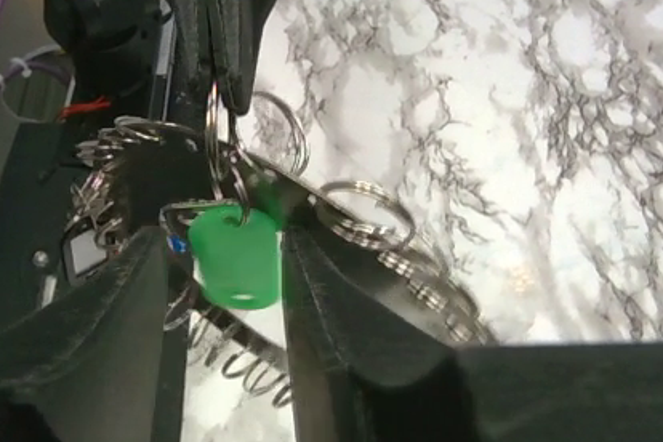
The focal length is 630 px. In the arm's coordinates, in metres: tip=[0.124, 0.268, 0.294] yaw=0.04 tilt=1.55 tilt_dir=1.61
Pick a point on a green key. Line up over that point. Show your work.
Green key: pixel (237, 255)
Going straight down, the gripper lands at: (222, 241)
Gap right in the image: about 0.004 m
Gap up in the image: about -0.002 m
Image right, in the arm's axes = (cos(yaw), sin(yaw)) = (cos(0.04), sin(0.04)) = (0.999, 0.040)
Image up, in the arm's axes = (-sin(yaw), cos(yaw)) = (-0.040, 0.999)
Move = gap right * image right + gap up * image up = 0.004 * (0.999, 0.040) + (-0.002) * (-0.040, 0.999) = (0.004, -0.002) m
New position = tip + move = (0.124, 0.268) + (0.004, -0.002) = (0.128, 0.266) m
Length of the move = sqrt(0.004^2 + (-0.002)^2) = 0.004 m
Already lined up (within 0.02 m)? 0.004 < 0.02, so yes
